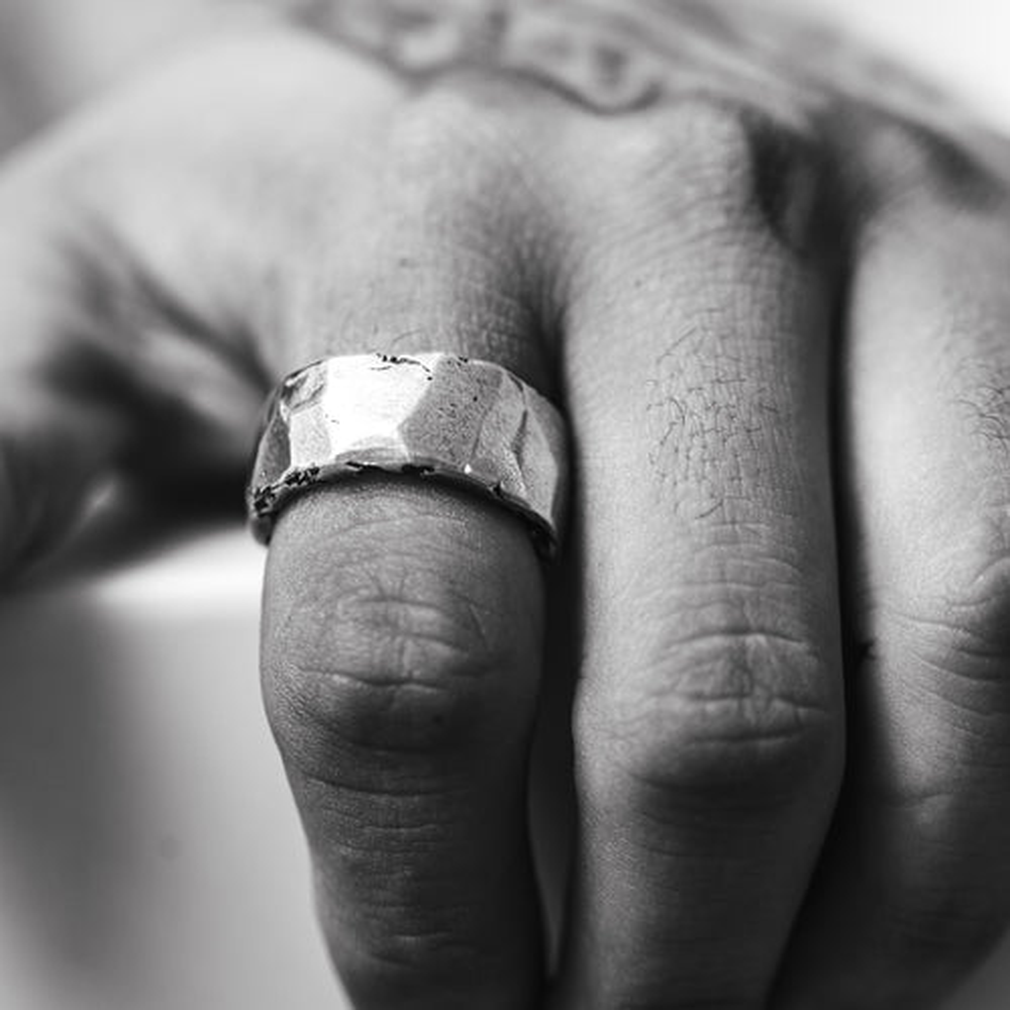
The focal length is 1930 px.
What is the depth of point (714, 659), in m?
0.139
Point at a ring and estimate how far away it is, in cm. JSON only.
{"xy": [413, 435], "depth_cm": 14.4}
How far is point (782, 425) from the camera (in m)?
0.150
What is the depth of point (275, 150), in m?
0.194
